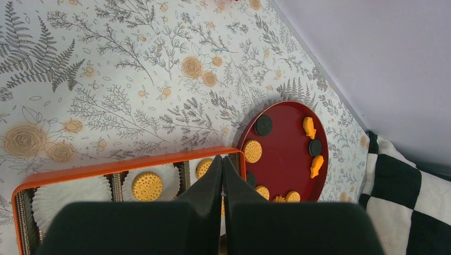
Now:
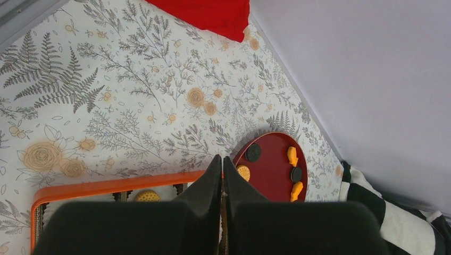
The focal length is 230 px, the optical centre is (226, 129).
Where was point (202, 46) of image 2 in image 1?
[193, 8]
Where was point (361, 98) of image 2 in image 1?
[386, 52]
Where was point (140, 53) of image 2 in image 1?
[121, 21]
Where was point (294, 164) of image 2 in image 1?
[312, 137]
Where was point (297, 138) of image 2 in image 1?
[313, 108]
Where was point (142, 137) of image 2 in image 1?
[135, 115]
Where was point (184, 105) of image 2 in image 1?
[180, 77]
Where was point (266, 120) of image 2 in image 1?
[276, 89]
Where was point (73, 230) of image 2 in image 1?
on the gripper
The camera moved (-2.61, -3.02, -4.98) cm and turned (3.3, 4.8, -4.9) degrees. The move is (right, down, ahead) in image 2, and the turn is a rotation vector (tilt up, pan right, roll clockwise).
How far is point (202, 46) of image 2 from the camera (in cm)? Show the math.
Match in image 1: (193, 8)
Lens distortion: small
Corrected for the turn = (193, 8) rotated by (-3.3, -4.8, 4.9) degrees = (184, 20)
Parallax in y = 20 - 46 = -26 px
Pixels from centre = 20 - 129 = -109 px
Depth = (focal length * move down - pixels from centre * move ahead) / parallax = (230 * (-3.02) - (-109) * (-4.98)) / (-26) = (-694.6 - 542.82) / (-26) = -1237.42 / (-26) = 47.6 cm
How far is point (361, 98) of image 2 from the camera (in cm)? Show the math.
Match in image 1: (386, 52)
Lens distortion: small
Corrected for the turn = (386, 52) rotated by (-3.3, -4.8, 4.9) degrees = (362, 82)
Parallax in y = 82 - 98 = -16 px
Pixels from centre = 82 - 129 = -47 px
Depth = (focal length * move down - pixels from centre * move ahead) / parallax = (230 * (-3.02) - (-47) * (-4.98)) / (-16) = (-694.6 - 234.06) / (-16) = -928.66 / (-16) = 58.0 cm
